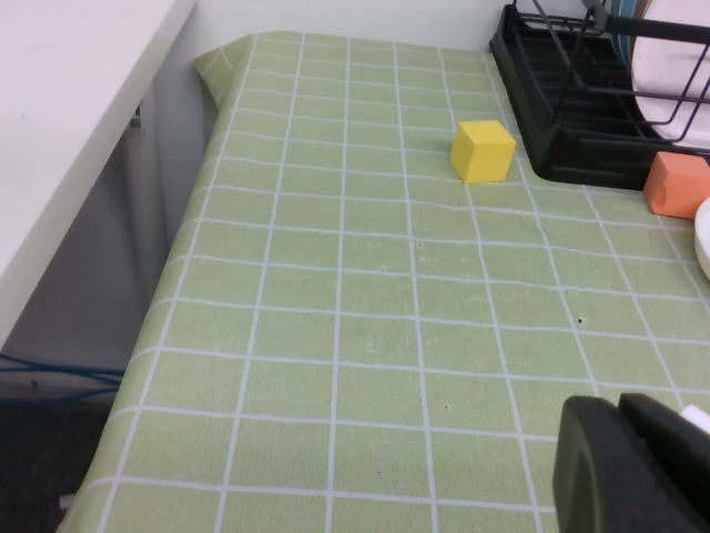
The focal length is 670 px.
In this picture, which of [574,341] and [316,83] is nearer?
[574,341]

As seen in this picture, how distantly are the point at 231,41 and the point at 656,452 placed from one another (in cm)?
73.6

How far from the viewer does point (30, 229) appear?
37.3 cm

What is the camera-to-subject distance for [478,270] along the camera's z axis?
451 millimetres

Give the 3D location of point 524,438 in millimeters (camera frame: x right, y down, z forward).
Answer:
(91, 85, 352)

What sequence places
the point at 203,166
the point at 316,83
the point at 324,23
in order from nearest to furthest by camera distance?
the point at 203,166
the point at 316,83
the point at 324,23

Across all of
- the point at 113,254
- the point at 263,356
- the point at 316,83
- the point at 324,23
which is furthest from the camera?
the point at 113,254

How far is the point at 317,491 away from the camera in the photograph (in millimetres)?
313

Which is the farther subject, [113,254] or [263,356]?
[113,254]

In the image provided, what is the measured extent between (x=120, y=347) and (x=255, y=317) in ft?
2.28

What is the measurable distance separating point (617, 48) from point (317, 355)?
1.497 feet

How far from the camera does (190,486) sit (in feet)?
1.01

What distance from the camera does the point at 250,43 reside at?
0.70m

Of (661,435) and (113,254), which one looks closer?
(661,435)

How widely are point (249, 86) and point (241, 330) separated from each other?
12.44 inches

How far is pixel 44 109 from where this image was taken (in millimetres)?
469

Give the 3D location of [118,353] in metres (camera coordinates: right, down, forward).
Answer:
(-0.354, 0.120, 1.028)

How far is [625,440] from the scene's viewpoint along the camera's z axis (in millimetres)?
93

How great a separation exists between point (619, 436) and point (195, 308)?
327mm

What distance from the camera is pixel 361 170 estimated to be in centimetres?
53.0

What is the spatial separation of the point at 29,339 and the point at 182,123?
0.44m

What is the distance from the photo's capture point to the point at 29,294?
37.3cm

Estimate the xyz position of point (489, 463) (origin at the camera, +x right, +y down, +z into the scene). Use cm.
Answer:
(7.0, 9.4, 33.7)
